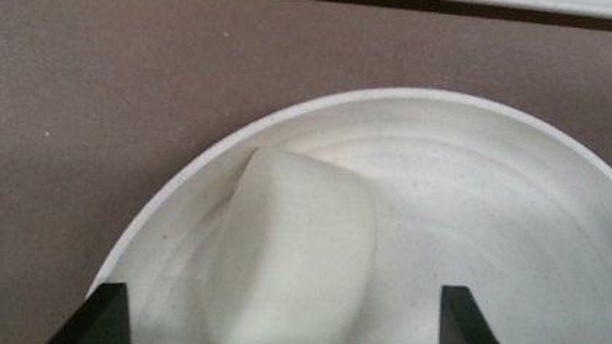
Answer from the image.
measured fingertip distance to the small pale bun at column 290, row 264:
3.4 cm
